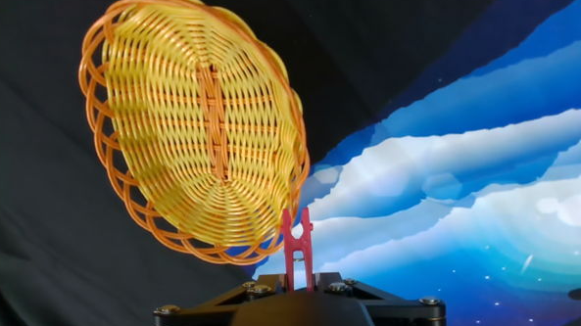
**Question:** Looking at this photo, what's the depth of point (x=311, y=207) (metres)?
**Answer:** Depth: 0.352m.

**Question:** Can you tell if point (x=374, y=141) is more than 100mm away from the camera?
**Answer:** Yes

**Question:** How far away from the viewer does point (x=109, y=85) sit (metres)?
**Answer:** Around 0.288m.

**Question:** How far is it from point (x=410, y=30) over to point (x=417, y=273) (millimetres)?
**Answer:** Best guess: 208mm.

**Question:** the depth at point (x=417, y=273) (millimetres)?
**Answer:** It's 365mm away.

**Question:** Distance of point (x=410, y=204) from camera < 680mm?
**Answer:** Yes

